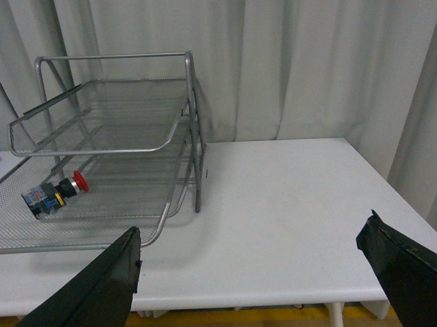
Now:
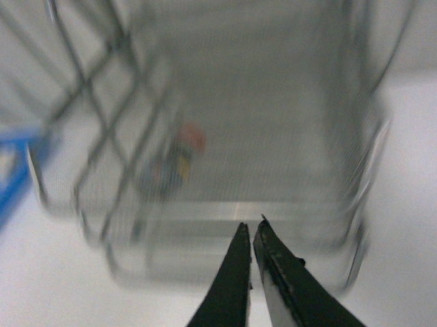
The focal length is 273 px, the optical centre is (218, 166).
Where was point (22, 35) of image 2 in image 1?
[1, 81]
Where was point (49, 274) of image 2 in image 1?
out of view
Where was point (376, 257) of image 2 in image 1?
[201, 214]
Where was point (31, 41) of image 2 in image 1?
[6, 86]
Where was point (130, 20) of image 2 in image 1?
[81, 84]
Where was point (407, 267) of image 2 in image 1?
[215, 218]
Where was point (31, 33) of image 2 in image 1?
[8, 81]
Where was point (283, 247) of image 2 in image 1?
on the gripper
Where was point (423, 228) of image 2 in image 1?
[229, 203]
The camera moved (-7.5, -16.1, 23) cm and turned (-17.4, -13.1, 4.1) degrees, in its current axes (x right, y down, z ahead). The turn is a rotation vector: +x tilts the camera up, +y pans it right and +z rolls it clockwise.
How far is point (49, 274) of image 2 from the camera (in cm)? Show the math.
In image 1: out of view, so can't triangulate
Estimated depth ≈ 37.4 cm
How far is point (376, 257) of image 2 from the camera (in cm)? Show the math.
In image 1: (201, 214)
Lens distortion: small
With the camera's turn undone = (201, 214) rotated by (17.4, 13.1, -4.1) degrees = (265, 129)
Parallax in y = 129 - 257 = -128 px
Pixels from centre = 129 - 166 = -37 px
Depth = (focal length × move down - pixels from centre × move ahead) / parallax = (273 × (-16.1) - (-37) × 23) / (-128) = (-4395.3 - (-851)) / (-128) = -3544.3 / (-128) = 27.7 cm
